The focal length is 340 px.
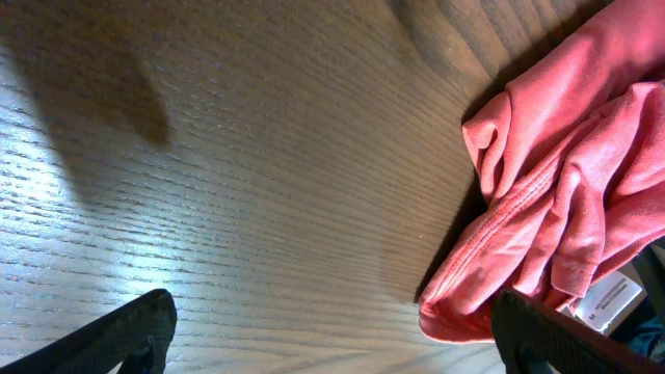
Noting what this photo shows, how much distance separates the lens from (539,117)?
7.39 inches

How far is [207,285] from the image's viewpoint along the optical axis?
6.07 inches

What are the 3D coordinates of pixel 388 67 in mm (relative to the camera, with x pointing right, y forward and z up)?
(23, 147, 53)

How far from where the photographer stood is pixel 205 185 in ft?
0.436

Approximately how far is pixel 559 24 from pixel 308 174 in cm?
16.5

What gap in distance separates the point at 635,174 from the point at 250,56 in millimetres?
234

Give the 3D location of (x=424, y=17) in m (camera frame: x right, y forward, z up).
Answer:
(0.039, 0.145, 0.073)

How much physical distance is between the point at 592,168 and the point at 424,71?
12.8 centimetres

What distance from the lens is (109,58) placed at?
0.101 metres

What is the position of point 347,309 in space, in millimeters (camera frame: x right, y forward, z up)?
(8, 211, -76)

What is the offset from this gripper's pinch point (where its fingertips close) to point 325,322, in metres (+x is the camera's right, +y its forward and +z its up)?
(-0.005, 0.112, -0.049)

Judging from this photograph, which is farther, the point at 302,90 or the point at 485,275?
the point at 485,275

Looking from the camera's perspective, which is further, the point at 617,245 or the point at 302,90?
the point at 617,245

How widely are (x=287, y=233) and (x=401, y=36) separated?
10.2 centimetres

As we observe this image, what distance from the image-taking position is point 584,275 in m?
0.211

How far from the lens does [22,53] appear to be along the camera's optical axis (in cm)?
9.2

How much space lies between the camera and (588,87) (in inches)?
7.51

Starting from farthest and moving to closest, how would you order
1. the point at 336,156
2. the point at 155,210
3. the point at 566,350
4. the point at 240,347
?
the point at 240,347 → the point at 336,156 → the point at 155,210 → the point at 566,350

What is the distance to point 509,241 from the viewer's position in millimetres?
216

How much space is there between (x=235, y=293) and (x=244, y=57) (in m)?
0.109

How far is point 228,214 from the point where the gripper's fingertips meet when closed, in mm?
69

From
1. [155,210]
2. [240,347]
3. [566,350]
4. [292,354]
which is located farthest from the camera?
[292,354]

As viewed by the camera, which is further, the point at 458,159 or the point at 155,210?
the point at 458,159

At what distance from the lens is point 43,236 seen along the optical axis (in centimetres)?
11.4

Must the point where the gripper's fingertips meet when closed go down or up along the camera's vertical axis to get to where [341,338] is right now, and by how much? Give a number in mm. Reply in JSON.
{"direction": "down", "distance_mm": 66}

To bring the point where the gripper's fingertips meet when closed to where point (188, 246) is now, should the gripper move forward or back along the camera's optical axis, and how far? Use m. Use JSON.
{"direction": "forward", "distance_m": 0.046}

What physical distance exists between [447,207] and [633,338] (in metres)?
0.676
